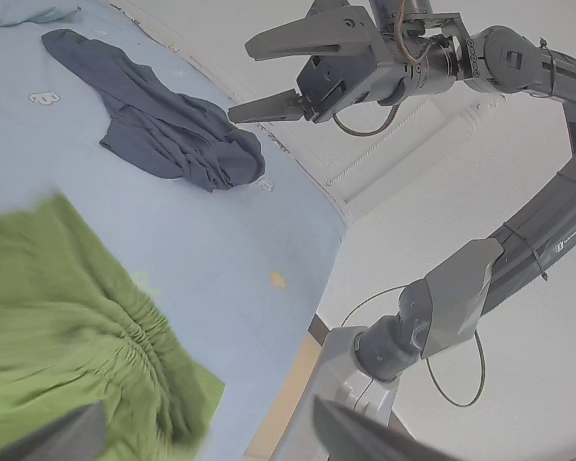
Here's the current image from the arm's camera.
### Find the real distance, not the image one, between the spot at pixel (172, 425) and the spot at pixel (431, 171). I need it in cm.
81.3 centimeters.

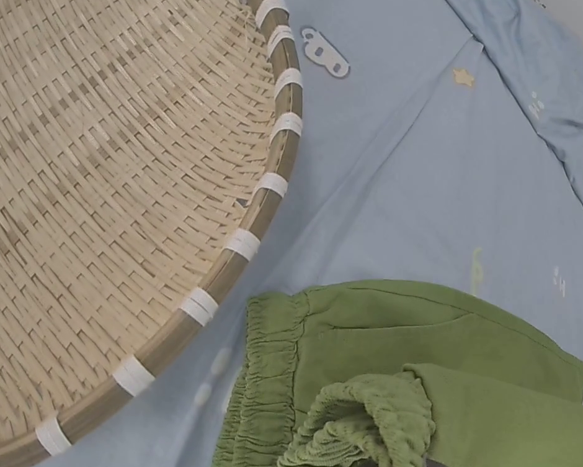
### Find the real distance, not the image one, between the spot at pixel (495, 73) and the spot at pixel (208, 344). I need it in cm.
49.3 centimeters.

